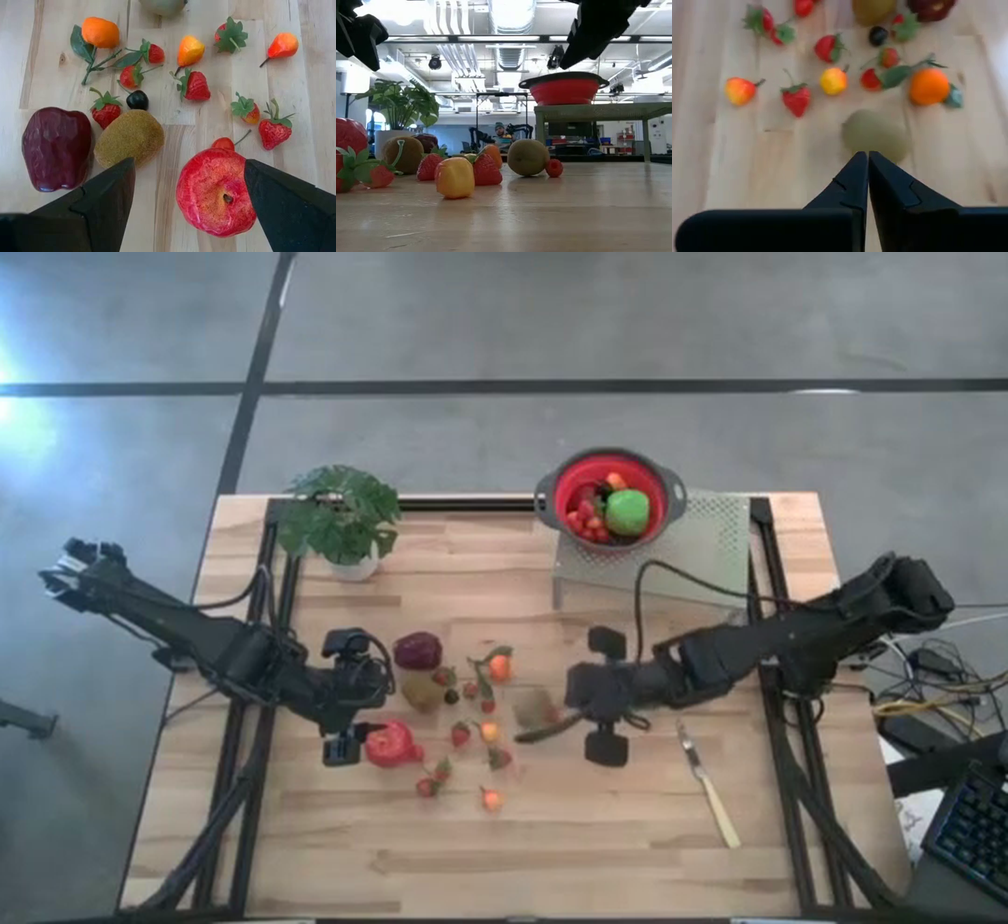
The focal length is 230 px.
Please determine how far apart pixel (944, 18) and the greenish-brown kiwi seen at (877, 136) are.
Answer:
It comes to 203 millimeters.
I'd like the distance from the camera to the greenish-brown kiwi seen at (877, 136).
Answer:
I'd estimate 219 millimeters.
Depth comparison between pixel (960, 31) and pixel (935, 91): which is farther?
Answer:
Pixel (960, 31) sits farther back.
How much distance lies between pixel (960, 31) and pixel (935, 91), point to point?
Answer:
Straight line: 132 millimeters.
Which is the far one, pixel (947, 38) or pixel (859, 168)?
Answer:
My answer is pixel (947, 38).
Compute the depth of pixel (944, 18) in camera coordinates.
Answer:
Maybe 297 millimeters.
